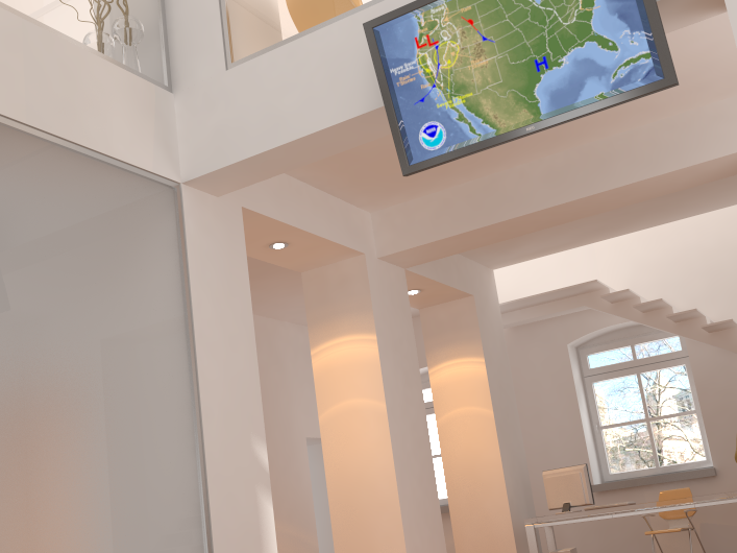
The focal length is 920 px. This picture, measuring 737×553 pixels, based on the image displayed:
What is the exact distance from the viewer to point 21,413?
13.7 feet

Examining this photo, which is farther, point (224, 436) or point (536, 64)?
point (224, 436)

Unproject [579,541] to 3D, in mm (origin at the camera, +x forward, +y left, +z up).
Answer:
(10389, -2366, -2972)

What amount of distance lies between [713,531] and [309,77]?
7067mm

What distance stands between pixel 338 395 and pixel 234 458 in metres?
2.11

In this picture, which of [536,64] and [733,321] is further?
[733,321]

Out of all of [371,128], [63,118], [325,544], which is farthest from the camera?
[325,544]

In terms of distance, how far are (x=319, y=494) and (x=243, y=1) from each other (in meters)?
7.55

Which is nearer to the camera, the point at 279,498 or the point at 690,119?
the point at 690,119

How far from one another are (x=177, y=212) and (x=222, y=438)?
54.1 inches

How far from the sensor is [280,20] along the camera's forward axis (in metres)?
5.47

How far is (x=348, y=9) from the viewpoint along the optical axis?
523cm

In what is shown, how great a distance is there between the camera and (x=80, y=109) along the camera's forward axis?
500 cm

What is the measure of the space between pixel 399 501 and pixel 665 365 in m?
4.80

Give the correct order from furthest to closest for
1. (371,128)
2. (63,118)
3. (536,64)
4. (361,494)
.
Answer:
1. (361,494)
2. (371,128)
3. (63,118)
4. (536,64)

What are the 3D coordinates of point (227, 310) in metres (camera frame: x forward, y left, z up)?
(5.71, 0.87, -0.21)

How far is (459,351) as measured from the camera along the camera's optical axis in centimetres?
942

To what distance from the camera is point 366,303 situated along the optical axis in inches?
293

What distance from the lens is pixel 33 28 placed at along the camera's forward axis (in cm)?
484

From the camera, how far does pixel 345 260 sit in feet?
25.0

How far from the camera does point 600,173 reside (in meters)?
6.88

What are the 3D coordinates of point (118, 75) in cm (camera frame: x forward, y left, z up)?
(535, 145, 116)

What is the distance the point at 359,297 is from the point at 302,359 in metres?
3.97
